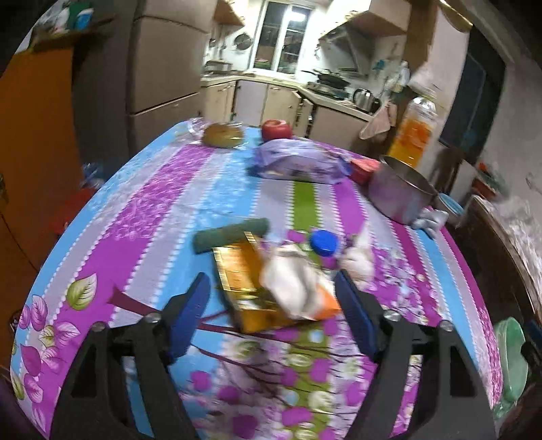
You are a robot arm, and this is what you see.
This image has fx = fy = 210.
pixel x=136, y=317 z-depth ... 6 in
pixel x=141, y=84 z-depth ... 18 in
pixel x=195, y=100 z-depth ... 34 in
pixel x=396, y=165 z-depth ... 16 in
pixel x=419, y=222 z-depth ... 14 in
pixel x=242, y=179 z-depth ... 14 in
